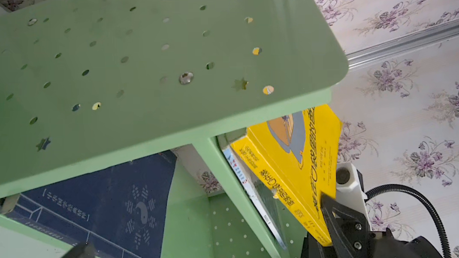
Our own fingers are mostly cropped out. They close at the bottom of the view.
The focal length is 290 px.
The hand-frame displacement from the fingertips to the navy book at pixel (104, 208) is 0.11 m to the left, 0.11 m down and 0.12 m forward.
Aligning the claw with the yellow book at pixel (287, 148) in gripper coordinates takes 0.05 m to the right and 0.06 m down.
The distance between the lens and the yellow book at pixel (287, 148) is 0.25 m.
